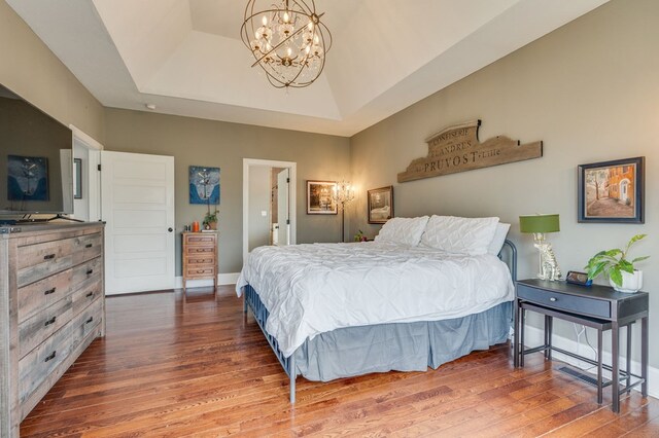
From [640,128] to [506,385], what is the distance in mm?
2023

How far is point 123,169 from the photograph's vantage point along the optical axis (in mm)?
4633

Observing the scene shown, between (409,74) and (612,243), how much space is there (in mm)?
2472

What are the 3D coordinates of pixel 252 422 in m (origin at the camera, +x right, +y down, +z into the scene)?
(-0.43, 1.14, 1.79)

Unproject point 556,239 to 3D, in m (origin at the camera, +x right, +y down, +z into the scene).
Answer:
(1.95, 0.17, 2.74)

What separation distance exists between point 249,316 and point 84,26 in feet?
10.3

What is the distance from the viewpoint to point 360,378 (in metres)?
2.26

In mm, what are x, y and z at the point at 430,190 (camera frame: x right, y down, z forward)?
(1338, -374, 4207)

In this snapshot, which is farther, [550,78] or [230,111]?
[230,111]

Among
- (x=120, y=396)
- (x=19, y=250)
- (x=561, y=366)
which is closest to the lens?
(x=19, y=250)

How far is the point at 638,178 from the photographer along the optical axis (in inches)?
86.7

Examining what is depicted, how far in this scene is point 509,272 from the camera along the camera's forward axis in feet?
9.13

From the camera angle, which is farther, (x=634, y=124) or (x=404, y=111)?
(x=404, y=111)

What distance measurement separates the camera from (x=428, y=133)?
13.8 ft

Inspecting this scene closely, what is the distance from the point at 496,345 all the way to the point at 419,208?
2021 millimetres

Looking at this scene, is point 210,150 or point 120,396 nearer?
point 120,396

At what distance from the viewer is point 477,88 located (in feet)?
11.5

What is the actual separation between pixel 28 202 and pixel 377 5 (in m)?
3.59

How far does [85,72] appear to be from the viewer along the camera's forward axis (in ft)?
11.7

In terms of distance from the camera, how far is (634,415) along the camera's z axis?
1.87 metres

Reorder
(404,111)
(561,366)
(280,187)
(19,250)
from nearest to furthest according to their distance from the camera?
1. (19,250)
2. (561,366)
3. (404,111)
4. (280,187)

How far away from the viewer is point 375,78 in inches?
161

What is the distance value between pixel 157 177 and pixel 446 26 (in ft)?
14.1
